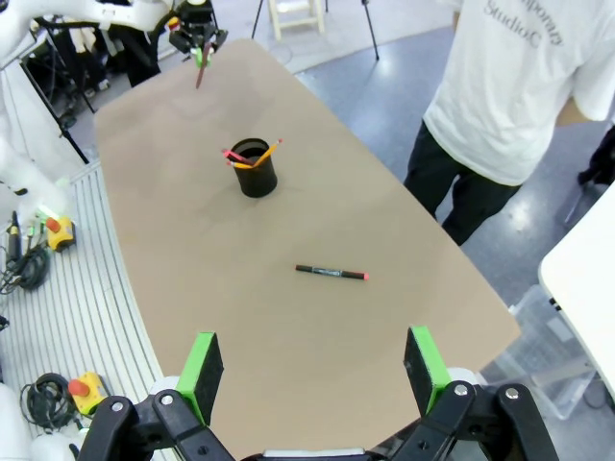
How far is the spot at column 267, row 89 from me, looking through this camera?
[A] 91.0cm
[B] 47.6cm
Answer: [A] 91.0cm
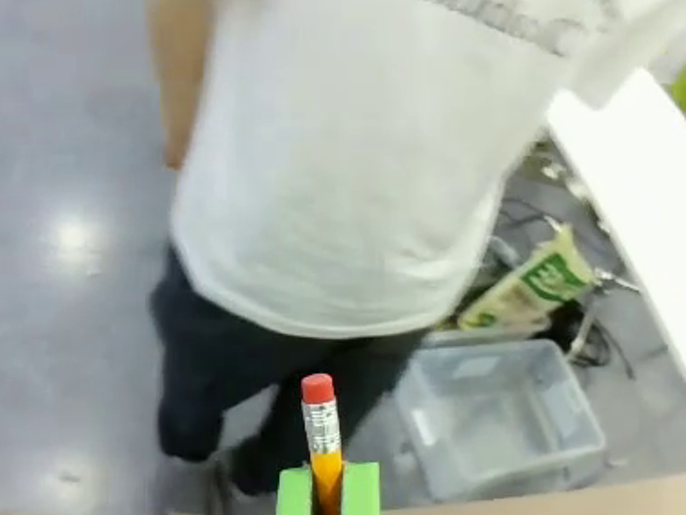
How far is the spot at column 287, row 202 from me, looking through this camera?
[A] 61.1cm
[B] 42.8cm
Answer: [A] 61.1cm
